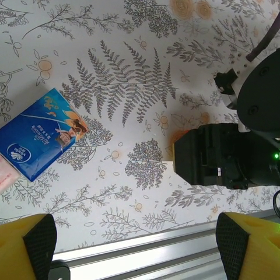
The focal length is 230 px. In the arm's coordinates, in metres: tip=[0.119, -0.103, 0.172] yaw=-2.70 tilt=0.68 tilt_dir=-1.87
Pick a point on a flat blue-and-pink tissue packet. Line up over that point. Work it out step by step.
Flat blue-and-pink tissue packet: at (39, 140)
Spot straight below the gripper: (61, 178)
Gap right in the picture ≈ -0.024 m
Gap up in the picture ≈ 0.039 m
Picture right, in the arm's axes = (cos(yaw), sin(yaw)) = (cos(-2.70), sin(-2.70)) = (-0.904, -0.427)
Picture up, in the arm's axes = (-sin(yaw), cos(yaw)) = (0.427, -0.904)
Move = gap right × picture right + gap up × picture up = -0.024 × (-0.904, -0.427) + 0.039 × (0.427, -0.904) = (0.038, -0.025) m
Target = tip + move = (0.119, -0.103) + (0.038, -0.025) = (0.157, -0.128) m
Length of the move = √(0.038² + (-0.025)²) = 0.045 m
Already lined up (within 0.02 m)? 0.045 ≥ 0.02, so no
